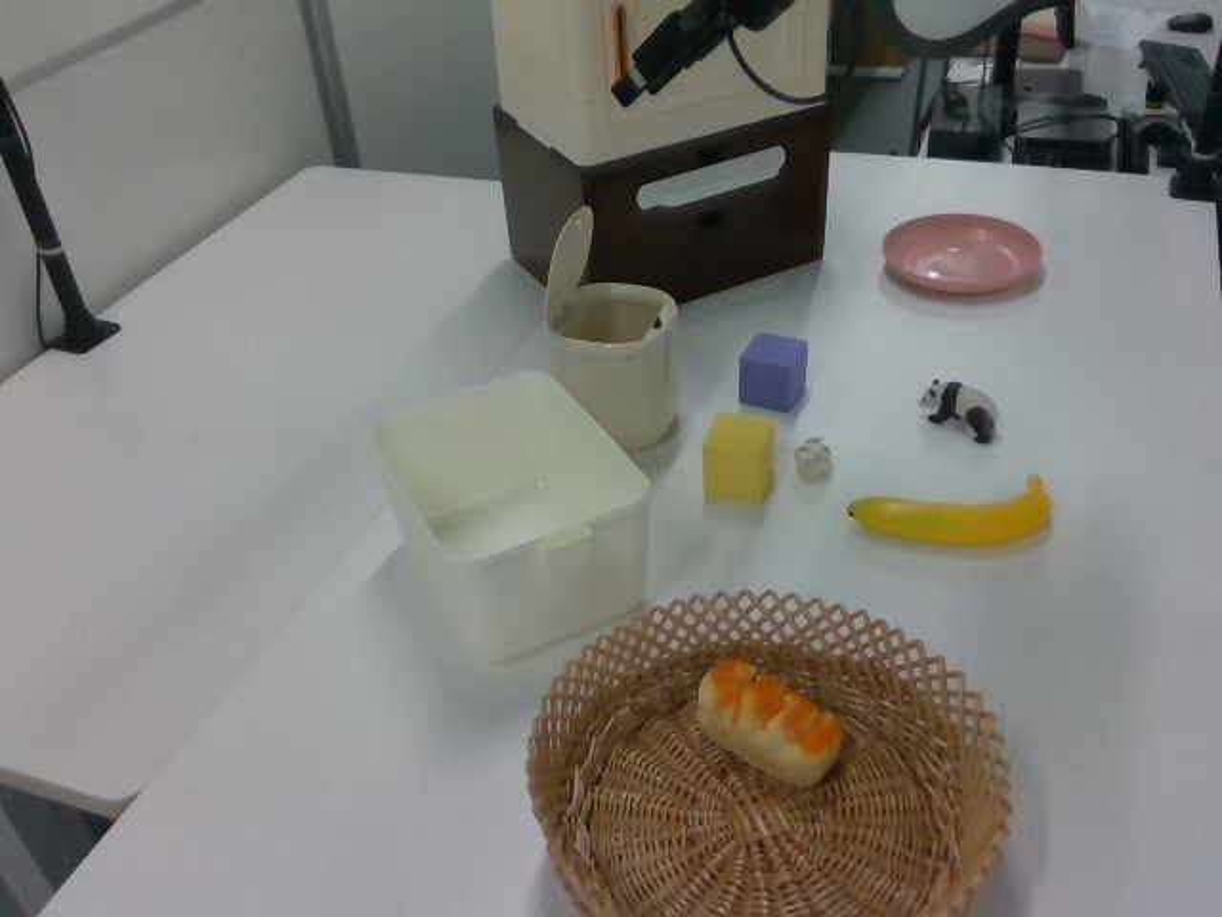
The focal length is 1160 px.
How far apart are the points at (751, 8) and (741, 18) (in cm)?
1.1
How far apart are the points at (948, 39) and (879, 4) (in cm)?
5.4
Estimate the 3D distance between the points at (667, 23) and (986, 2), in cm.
25.3
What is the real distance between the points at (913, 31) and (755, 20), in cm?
16.8
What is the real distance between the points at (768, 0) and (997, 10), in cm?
19.9
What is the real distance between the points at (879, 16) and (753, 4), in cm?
13.4
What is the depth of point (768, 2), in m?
0.924
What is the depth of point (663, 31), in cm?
93.2
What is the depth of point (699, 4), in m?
0.938
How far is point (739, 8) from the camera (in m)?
0.929
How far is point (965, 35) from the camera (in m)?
0.806
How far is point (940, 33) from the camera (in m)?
0.805
